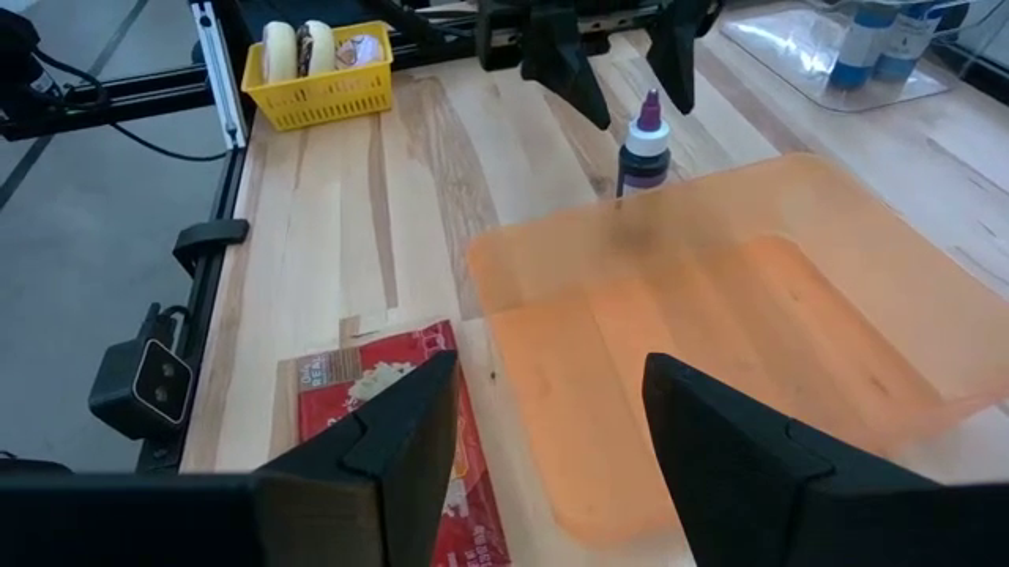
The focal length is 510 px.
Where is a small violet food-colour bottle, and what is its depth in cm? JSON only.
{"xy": [642, 170], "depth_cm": 34.9}
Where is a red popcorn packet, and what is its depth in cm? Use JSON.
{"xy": [344, 375], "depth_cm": 32.7}
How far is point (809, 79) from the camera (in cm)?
53.5
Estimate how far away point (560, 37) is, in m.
0.32
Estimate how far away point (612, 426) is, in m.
0.30
